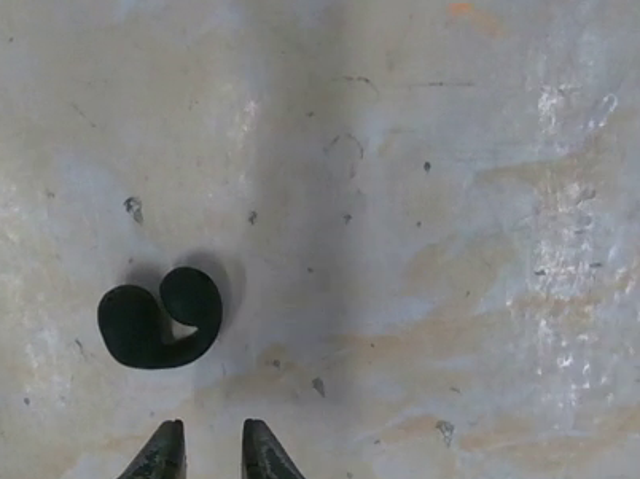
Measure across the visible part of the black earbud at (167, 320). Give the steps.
Real size ~ 2.7 cm
Edge pixels: (104, 340), (221, 303)
Apparent size = sqrt((221 - 104)**2 + (340 - 303)**2) = 123 px
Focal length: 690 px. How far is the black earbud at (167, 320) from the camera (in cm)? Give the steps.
Distance = focal length * real size / apparent size = 690 * 2.7 / 123 = 15.1 cm
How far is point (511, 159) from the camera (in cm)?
12.9
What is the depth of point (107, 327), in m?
0.15
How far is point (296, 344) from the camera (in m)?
0.15
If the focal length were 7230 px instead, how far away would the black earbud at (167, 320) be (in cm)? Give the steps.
Distance = focal length * real size / apparent size = 7230 * 2.7 / 123 = 158.7 cm
